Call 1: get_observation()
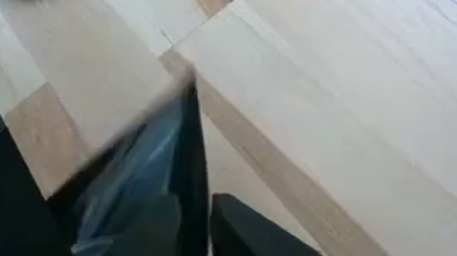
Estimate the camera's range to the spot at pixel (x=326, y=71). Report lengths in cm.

Depth: 19.3 cm.

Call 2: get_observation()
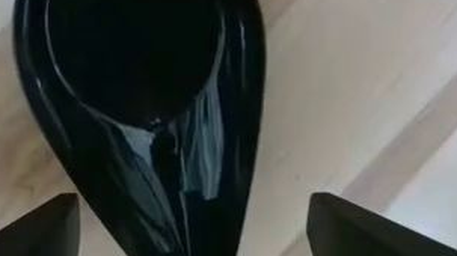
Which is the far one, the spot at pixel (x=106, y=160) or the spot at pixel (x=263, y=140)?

That would be the spot at pixel (x=263, y=140).

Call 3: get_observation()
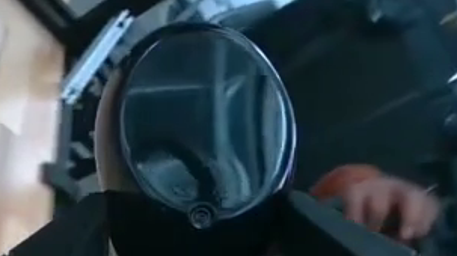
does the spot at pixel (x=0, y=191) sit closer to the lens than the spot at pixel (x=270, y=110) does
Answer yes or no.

No

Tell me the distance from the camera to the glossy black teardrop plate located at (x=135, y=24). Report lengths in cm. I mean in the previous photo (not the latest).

Maybe 9.8 cm.

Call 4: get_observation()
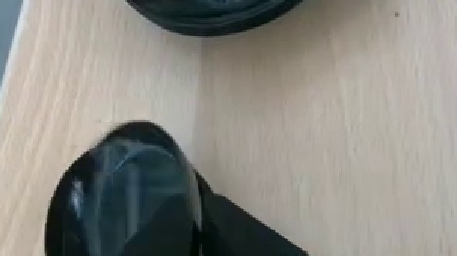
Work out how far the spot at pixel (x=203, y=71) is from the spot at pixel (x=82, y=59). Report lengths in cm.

~5.3 cm

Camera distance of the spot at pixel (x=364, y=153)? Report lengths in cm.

I'd say 15.6 cm.

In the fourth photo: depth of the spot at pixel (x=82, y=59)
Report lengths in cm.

I'd say 19.2 cm.

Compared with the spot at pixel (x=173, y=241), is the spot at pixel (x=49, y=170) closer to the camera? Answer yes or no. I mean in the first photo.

No

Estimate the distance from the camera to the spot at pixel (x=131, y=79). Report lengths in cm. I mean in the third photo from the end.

Close to 9.9 cm.

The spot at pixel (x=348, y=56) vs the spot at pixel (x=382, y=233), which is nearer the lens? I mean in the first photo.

Pretty sure it's the spot at pixel (x=382, y=233).

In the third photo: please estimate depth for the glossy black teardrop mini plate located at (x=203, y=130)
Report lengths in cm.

Roughly 10.7 cm from the viewpoint.

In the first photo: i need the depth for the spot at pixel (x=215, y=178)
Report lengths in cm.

The spot at pixel (x=215, y=178) sits about 18.4 cm away.

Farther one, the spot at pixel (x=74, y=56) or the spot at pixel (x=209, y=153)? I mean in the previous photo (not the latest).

It's the spot at pixel (x=74, y=56).

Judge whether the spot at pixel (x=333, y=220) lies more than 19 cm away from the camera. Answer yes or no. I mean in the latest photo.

No

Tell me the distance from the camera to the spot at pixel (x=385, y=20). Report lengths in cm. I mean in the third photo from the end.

12.1 cm.

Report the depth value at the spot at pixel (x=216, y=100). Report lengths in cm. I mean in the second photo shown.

10.0 cm, roughly.

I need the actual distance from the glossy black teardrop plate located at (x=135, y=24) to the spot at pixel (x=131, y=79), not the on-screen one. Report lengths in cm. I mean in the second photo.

Looks like 1.1 cm.

